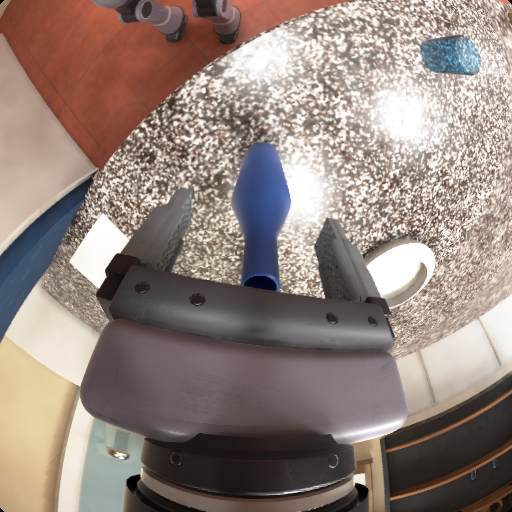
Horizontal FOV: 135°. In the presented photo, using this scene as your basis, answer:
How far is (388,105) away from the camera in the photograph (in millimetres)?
262

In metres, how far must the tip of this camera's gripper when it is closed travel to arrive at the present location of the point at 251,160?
0.127

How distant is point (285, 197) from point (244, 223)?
0.166ft

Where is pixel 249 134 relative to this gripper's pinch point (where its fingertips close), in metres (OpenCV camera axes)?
(-0.012, -0.176, 0.170)

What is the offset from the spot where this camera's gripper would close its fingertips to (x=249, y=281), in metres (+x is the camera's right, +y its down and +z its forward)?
(-0.005, 0.043, -0.011)

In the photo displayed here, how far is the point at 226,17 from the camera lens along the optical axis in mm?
444

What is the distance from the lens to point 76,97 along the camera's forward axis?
81.1cm

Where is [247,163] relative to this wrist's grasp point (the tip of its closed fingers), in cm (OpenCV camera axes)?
(-1.1, -8.4, 9.0)

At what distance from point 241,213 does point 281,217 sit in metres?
0.033

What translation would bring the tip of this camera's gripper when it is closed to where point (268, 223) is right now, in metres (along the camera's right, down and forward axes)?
(0.008, 0.002, 0.008)

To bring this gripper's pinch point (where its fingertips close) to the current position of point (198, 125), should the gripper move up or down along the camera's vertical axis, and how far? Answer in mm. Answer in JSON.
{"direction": "up", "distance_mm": 193}

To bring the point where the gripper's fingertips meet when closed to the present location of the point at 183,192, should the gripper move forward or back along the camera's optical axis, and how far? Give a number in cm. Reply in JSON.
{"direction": "back", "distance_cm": 2.2}

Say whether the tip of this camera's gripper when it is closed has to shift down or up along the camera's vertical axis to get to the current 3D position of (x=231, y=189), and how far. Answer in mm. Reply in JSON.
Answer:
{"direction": "up", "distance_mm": 97}

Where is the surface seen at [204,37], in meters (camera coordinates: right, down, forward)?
(-0.273, -1.156, 0.703)

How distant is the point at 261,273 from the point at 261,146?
9.88 inches

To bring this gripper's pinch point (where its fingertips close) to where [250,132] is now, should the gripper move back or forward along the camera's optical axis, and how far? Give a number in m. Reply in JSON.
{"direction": "forward", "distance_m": 0.168}

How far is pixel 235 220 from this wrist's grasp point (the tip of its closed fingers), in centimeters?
28.8

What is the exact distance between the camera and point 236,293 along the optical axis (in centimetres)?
6.6

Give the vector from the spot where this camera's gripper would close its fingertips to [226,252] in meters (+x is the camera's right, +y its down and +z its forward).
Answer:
(-0.068, 0.018, 0.336)

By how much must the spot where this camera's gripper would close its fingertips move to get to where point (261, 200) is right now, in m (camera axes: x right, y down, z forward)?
(0.003, -0.019, 0.021)
